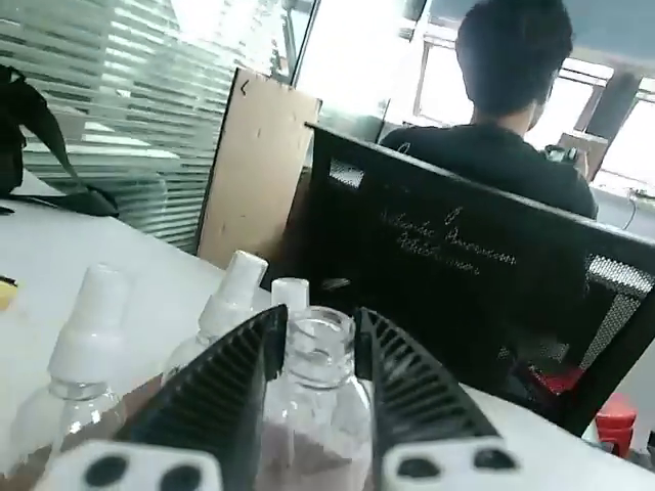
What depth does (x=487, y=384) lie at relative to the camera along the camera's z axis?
0.602 meters

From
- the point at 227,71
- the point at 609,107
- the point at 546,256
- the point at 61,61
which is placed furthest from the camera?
the point at 609,107

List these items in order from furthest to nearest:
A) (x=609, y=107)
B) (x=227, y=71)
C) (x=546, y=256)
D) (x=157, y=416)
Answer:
(x=609, y=107) > (x=227, y=71) > (x=546, y=256) > (x=157, y=416)

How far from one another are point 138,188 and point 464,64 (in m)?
0.743

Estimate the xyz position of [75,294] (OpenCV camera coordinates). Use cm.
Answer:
(-24.0, 4.4, 42.4)

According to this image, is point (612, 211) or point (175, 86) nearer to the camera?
point (175, 86)

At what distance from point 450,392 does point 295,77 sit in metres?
1.423

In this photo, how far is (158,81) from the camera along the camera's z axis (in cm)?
101.2

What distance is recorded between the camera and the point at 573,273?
1.635 ft

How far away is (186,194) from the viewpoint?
118.3 cm

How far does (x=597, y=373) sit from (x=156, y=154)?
3.167 feet

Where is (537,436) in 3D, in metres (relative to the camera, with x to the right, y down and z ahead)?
(0.193, 0.183, 0.446)

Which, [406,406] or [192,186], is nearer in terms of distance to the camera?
[406,406]

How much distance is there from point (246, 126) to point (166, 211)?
292 mm

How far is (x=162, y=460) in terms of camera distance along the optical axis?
0.073 metres

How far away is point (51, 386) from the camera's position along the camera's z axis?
0.161 meters

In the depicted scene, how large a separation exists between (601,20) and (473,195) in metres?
1.739

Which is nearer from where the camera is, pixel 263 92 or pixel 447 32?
pixel 263 92

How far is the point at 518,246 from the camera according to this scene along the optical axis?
51.4cm

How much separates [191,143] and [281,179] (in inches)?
12.70

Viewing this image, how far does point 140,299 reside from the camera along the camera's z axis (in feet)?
1.485

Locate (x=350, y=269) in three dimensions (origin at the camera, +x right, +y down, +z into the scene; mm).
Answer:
(18, 32, 636)

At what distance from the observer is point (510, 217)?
50.9 centimetres
